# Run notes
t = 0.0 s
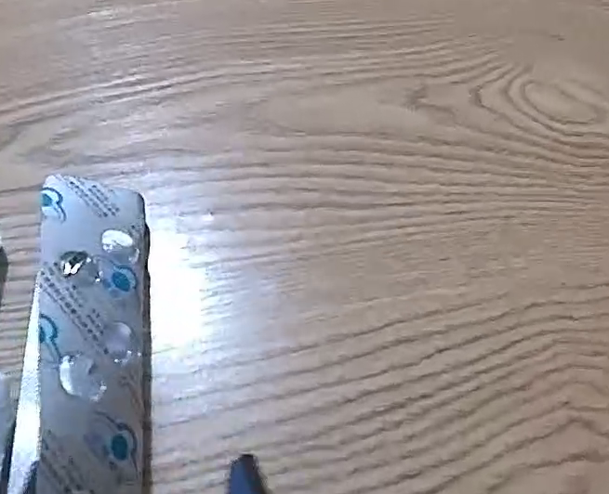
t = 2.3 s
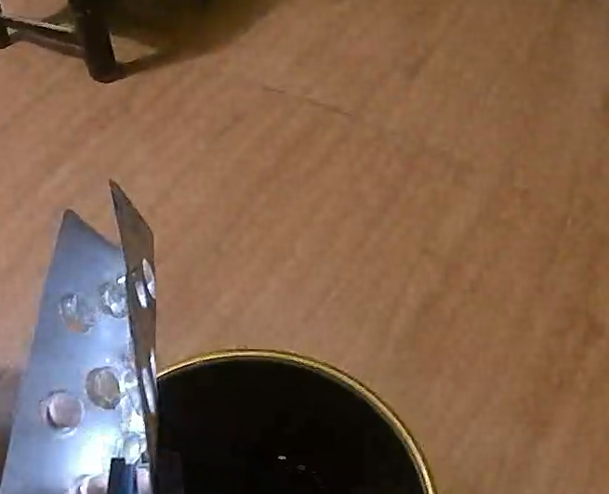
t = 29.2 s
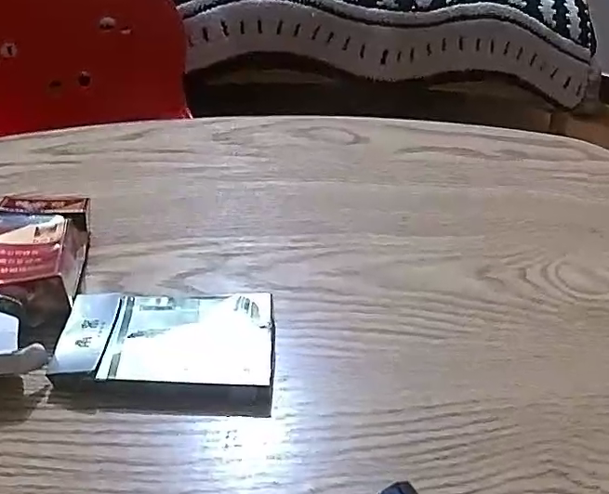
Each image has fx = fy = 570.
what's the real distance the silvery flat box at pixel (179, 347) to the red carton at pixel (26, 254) 99 mm
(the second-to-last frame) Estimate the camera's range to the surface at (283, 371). 370 mm
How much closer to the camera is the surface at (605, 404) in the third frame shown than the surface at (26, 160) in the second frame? 606 mm
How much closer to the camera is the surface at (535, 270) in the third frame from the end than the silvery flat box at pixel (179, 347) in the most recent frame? 76 mm
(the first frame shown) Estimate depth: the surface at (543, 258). 179 mm
